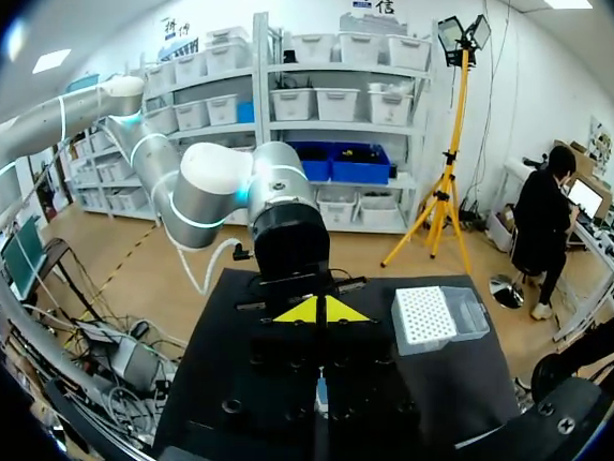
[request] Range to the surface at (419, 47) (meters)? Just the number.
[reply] 0.956
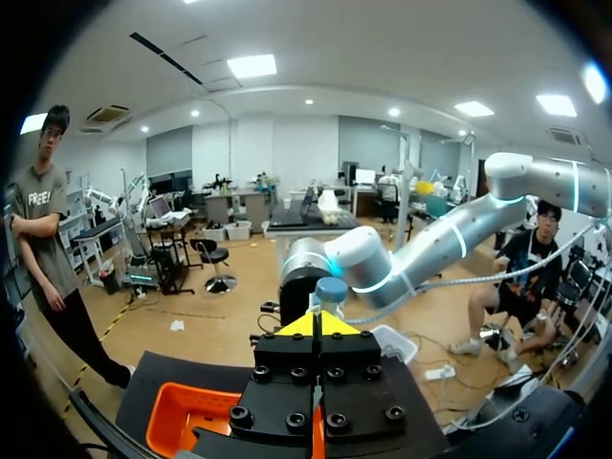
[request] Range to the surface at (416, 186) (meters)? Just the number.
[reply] 4.488
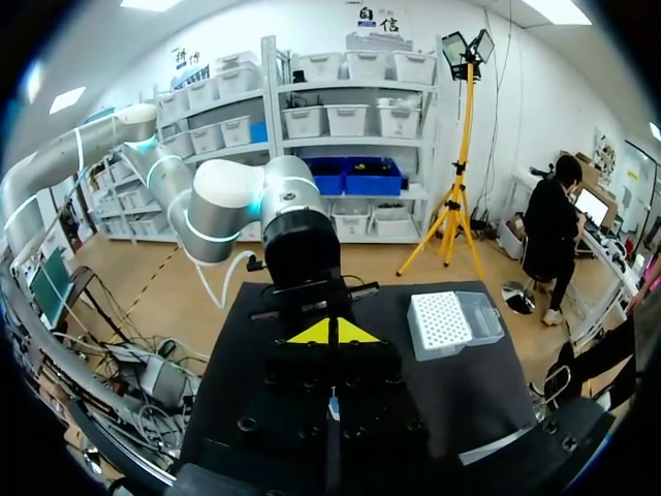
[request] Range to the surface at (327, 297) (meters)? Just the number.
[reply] 0.210
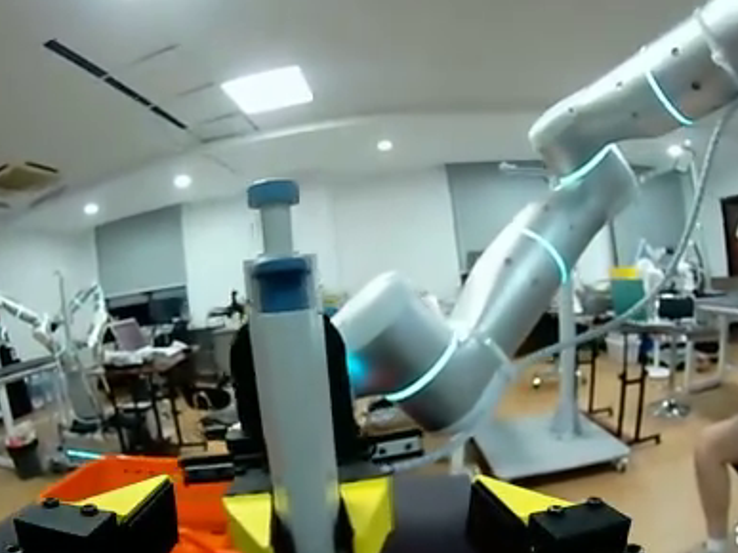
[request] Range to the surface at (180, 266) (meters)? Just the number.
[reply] 5.238
